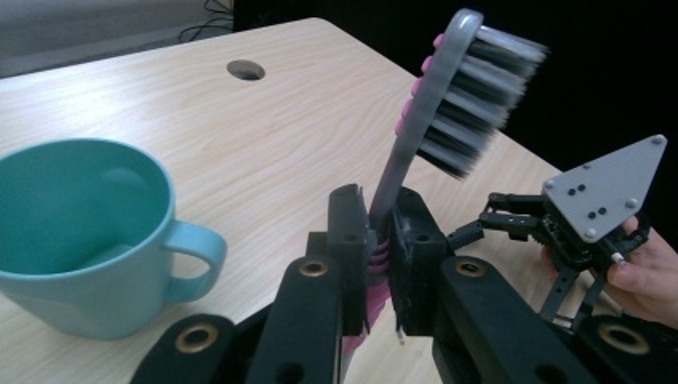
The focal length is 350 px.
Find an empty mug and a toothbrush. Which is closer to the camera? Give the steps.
Empty mug: at (82, 232), depth ≈ 22.4 cm
Toothbrush: at (459, 88), depth ≈ 8.0 cm
Comparison: 8.0 < 22.4
Answer: toothbrush
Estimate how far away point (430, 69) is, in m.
0.077
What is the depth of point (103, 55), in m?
1.386
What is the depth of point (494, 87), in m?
0.076
